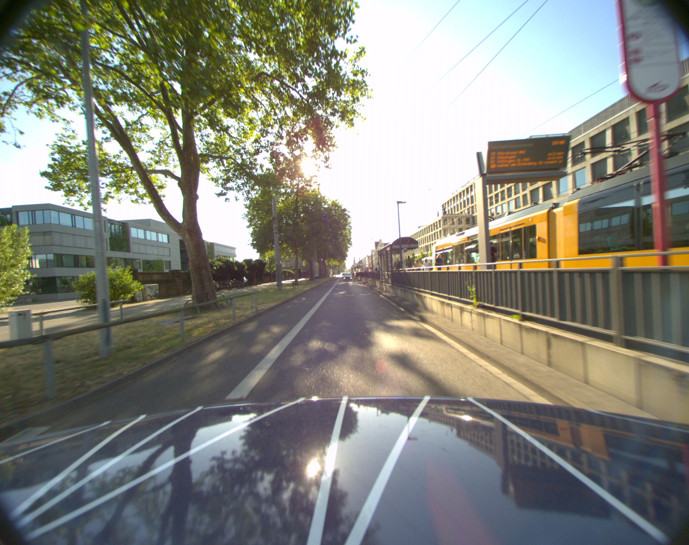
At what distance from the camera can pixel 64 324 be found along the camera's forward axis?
33.4ft

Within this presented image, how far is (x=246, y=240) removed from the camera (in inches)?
1157

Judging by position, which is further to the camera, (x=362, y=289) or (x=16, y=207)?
(x=16, y=207)

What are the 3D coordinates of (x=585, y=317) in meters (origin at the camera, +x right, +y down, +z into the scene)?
(2.81, 0.50, 2.84)

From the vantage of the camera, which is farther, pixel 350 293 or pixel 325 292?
pixel 325 292

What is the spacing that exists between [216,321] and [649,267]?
40.7ft

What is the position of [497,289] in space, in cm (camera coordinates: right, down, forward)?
(282, 26, 451)

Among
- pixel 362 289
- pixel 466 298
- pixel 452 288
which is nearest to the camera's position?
pixel 466 298

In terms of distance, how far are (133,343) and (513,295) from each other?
851cm

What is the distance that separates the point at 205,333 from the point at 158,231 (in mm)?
75989

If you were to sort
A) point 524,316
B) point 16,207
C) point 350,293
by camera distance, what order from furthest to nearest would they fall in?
point 16,207
point 350,293
point 524,316

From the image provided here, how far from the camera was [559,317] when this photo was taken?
3.15 meters

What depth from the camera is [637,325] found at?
2297 mm

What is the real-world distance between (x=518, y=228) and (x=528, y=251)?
1120 mm

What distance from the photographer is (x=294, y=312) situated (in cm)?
1058

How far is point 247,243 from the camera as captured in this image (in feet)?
95.5

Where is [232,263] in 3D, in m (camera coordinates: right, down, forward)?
(-14.71, -1.48, 31.38)

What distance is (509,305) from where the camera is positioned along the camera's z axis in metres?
4.18

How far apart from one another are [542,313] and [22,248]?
35484 mm

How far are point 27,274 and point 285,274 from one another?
44.5 meters

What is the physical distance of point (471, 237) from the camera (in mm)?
14208

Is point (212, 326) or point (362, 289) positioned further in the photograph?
point (362, 289)

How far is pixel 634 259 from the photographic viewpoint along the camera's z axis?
20.4 ft
